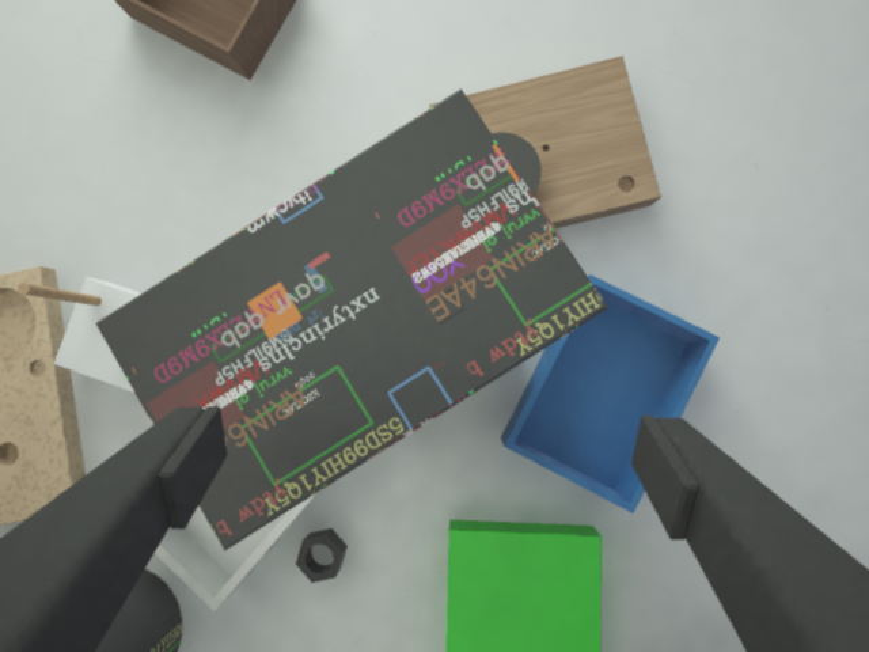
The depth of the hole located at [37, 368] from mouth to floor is 0.4 cm.
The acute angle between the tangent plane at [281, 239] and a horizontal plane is 0 deg.
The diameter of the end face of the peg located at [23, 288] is 0.6 cm.
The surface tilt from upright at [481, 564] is 90 deg.
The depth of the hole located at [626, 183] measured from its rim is 0.4 cm.
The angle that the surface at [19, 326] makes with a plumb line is 90 deg.
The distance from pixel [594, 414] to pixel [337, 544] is 17.4 cm.
